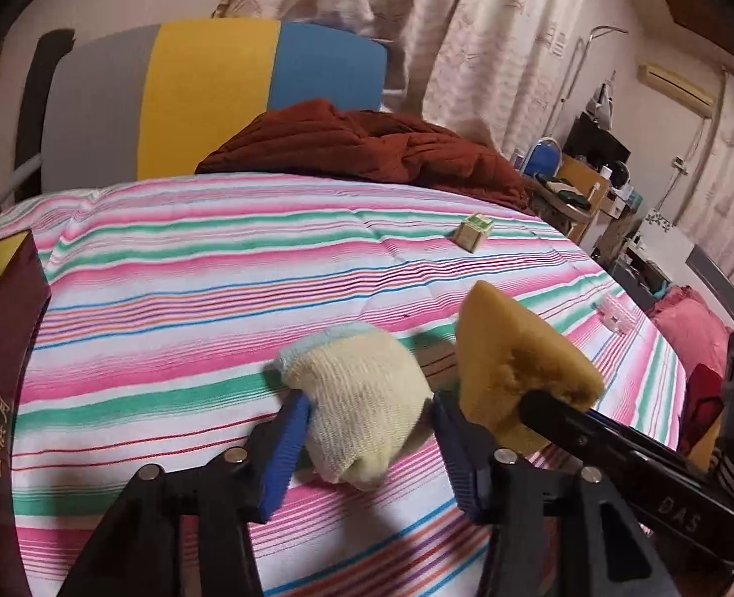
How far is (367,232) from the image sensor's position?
0.310 meters

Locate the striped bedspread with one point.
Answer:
[188, 286]

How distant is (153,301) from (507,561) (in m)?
0.210

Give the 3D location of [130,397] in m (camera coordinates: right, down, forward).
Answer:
(-0.115, 0.046, 0.110)

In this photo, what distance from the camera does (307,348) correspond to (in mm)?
131

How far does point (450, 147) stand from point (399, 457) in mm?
517

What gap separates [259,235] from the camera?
25.5 cm

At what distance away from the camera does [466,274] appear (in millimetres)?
297

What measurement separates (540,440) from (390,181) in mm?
422

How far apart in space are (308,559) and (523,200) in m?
0.752

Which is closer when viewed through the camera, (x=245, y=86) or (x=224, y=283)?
(x=224, y=283)

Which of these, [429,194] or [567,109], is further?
[567,109]

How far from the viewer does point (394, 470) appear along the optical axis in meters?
0.125

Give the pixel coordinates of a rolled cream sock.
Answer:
[359,400]

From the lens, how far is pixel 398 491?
11.7 centimetres

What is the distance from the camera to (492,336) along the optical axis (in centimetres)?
13.6

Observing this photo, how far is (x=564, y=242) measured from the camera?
555 mm

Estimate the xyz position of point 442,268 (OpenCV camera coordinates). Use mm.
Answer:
(74, -30, 295)

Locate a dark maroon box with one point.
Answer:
(9, 415)

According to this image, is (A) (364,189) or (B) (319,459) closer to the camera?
(B) (319,459)
